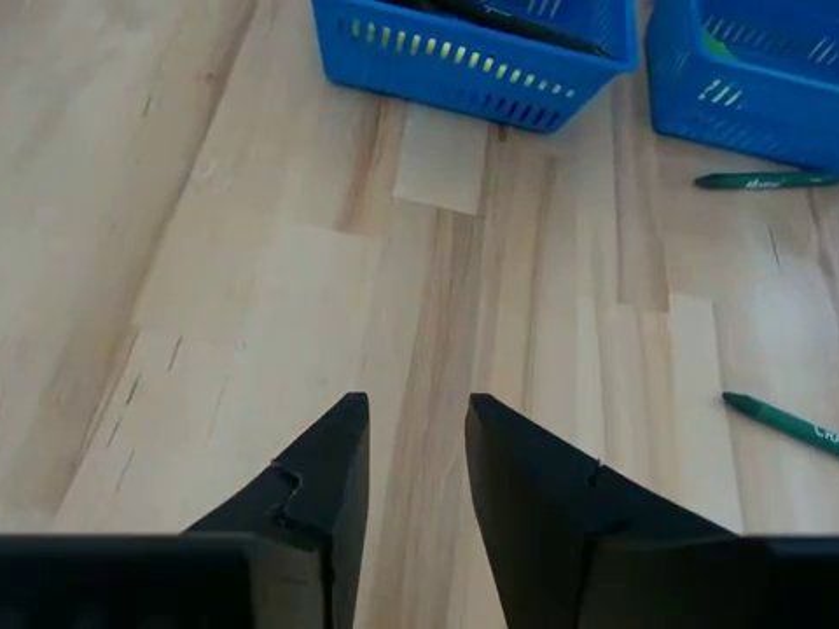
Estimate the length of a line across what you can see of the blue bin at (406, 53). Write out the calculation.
Actual span ≈ 14.4 cm
Edge pixels: (324, 66), (635, 66)
Apparent span = 635 - 324 = 311 px
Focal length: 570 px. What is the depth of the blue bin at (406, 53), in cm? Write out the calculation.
Distance = focal length · actual span / apparent span = 570 · 14.4 / 311 = 26.4 cm
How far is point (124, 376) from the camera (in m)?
0.215
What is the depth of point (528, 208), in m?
0.279
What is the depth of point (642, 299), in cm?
26.5
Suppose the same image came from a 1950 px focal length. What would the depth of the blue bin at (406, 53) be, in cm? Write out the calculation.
Distance = focal length · actual span / apparent span = 1950 · 14.4 / 311 = 90.3 cm
